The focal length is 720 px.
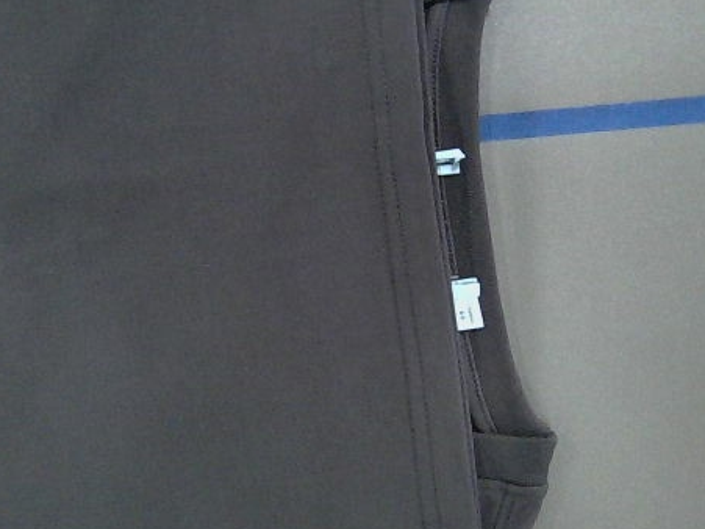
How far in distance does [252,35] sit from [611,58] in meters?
0.136

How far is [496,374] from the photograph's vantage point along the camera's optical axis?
0.273 metres

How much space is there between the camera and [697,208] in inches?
10.66

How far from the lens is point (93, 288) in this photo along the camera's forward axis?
285 millimetres

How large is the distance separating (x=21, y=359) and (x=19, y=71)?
116 mm

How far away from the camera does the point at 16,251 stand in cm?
28.8

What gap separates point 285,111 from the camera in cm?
28.0

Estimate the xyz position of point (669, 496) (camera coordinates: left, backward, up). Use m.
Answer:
(-0.119, -0.270, -0.087)

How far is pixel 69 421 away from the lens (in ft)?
0.937

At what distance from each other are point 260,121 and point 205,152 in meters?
0.025

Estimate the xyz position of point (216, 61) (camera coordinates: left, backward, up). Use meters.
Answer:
(0.053, -0.283, 0.079)

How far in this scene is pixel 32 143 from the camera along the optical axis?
28.8cm

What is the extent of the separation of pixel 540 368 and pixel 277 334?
0.331 feet

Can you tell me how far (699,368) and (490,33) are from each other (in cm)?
14.8

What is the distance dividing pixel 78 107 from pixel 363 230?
12.4cm

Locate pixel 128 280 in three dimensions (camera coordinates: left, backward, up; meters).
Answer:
(0.089, -0.284, -0.007)

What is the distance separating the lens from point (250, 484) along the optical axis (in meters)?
0.279

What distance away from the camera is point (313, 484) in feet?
0.909
